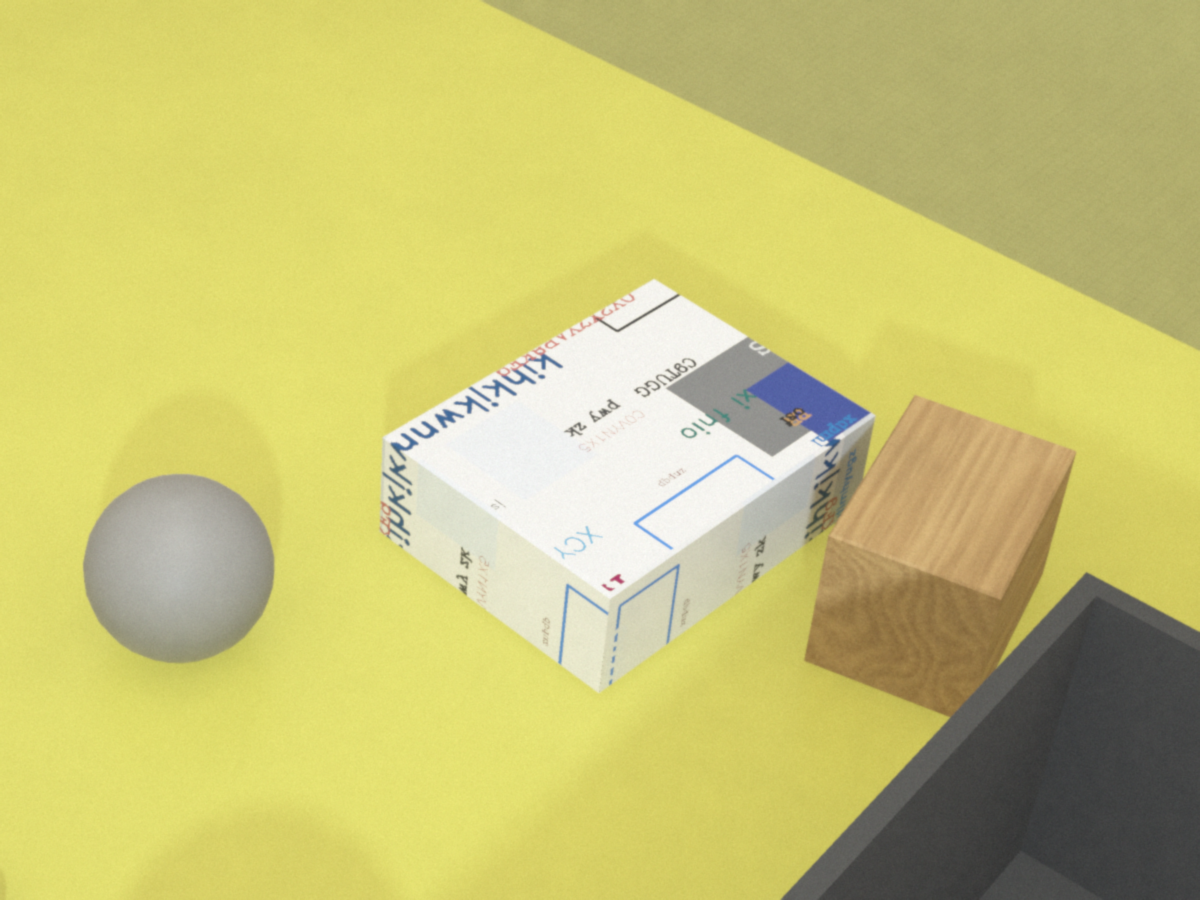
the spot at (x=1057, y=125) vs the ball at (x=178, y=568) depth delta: 1564 mm
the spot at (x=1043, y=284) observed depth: 651 mm
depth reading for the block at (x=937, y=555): 507 mm
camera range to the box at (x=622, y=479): 530 mm
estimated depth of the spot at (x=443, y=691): 519 mm
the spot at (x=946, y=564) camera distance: 505 mm
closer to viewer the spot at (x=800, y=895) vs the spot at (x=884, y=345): The spot at (x=800, y=895)
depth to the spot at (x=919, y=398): 547 mm
